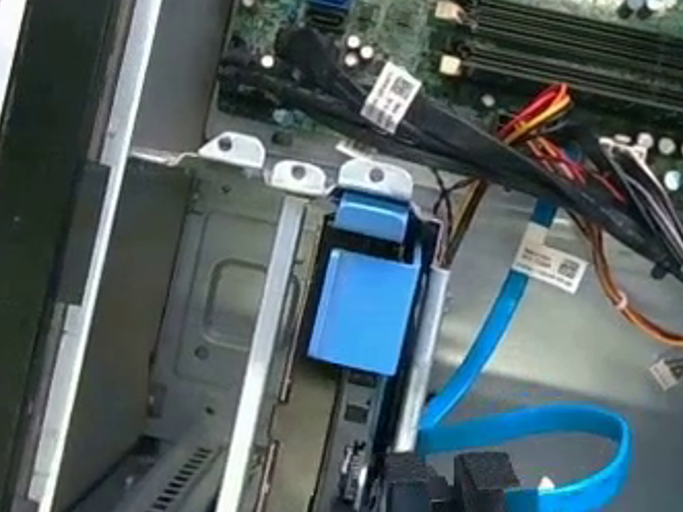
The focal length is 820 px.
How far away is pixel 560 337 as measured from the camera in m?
0.345

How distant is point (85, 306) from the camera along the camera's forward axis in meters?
0.188

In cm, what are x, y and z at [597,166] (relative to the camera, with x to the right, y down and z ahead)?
(8.9, -3.1, 27.7)

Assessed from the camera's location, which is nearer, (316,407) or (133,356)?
(316,407)

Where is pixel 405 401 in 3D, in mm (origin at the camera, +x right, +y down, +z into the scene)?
(16, 36, 206)

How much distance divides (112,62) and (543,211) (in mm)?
160

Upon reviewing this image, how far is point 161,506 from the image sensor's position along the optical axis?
279 millimetres

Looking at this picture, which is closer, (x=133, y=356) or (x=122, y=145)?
(x=122, y=145)

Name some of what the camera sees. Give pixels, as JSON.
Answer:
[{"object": "light blue cable", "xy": [578, 500]}]

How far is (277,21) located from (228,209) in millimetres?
81

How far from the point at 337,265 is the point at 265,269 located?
0.161 metres

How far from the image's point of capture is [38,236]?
18.0 cm

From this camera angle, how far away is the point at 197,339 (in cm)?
35.6

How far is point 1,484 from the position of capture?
18.6 centimetres

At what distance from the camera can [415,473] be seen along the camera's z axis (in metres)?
0.158

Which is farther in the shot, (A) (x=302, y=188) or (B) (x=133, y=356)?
(B) (x=133, y=356)

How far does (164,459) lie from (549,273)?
15.9 cm

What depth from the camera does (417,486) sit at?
0.494 ft
